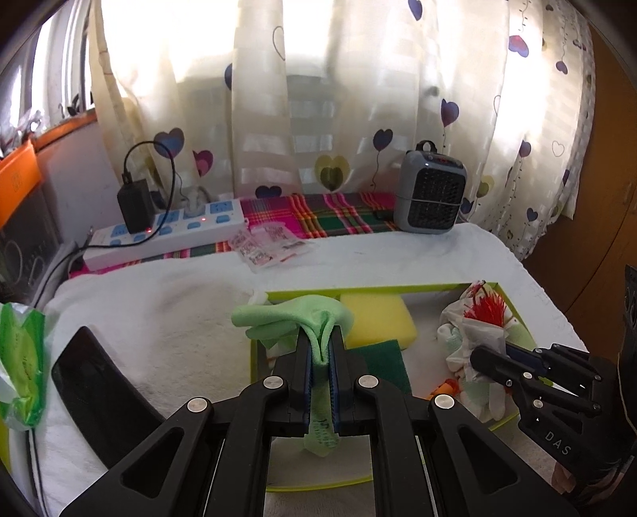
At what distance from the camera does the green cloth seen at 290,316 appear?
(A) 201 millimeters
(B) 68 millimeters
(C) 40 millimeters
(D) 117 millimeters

D

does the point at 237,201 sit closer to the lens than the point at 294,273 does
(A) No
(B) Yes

A

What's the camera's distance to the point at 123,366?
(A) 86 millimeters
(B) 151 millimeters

B

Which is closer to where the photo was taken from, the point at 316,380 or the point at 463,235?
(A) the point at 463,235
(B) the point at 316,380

B

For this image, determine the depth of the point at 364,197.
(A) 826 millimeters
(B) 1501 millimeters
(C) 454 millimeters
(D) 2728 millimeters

C

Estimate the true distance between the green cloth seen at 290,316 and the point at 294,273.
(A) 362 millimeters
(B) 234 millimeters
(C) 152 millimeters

C

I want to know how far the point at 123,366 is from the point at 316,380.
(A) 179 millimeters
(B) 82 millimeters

A

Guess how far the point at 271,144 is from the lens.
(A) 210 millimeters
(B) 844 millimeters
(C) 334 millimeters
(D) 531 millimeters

C

